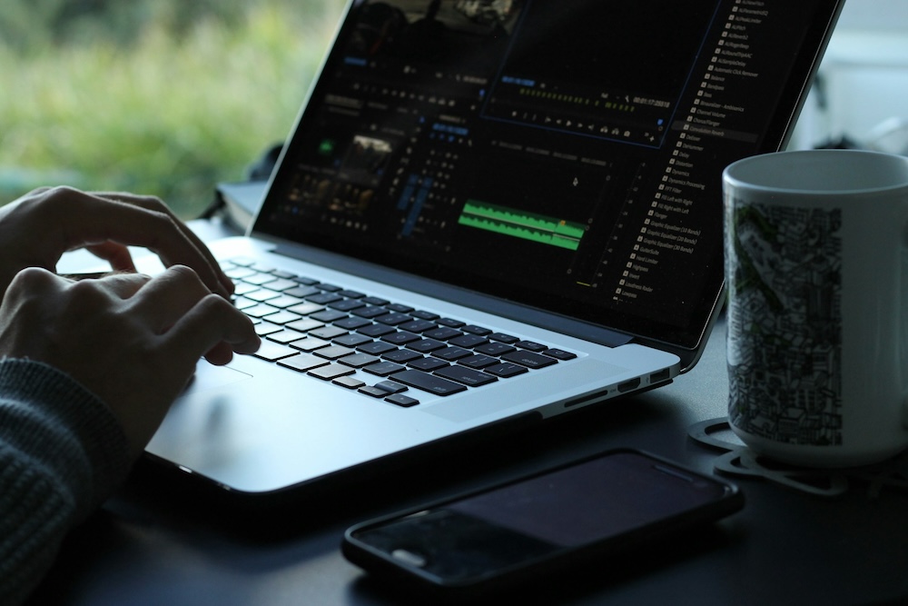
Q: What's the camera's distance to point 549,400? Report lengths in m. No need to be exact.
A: 0.57 meters
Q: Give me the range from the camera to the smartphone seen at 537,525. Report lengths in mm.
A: 489 millimeters
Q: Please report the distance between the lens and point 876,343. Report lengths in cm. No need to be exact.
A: 52 centimeters
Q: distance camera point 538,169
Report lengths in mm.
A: 694 millimeters
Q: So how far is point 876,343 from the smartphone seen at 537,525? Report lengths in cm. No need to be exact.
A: 13 centimeters
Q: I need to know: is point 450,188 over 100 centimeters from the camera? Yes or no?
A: no
